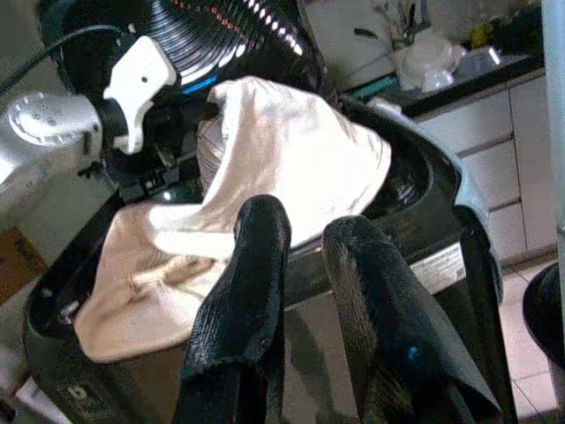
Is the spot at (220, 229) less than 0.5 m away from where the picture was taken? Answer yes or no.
yes
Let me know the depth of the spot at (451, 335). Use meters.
It's roughly 0.061 m from the lens.
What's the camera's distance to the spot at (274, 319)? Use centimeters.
Maybe 6.1 cm.
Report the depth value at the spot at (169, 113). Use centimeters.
It's 34.1 cm away.
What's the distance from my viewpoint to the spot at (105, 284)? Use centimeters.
Approximately 37.2 cm.
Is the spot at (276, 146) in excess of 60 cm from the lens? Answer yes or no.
no
